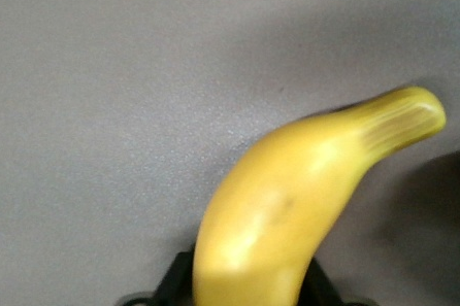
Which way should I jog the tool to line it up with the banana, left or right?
Right

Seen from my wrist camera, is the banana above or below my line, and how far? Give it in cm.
4.5cm up

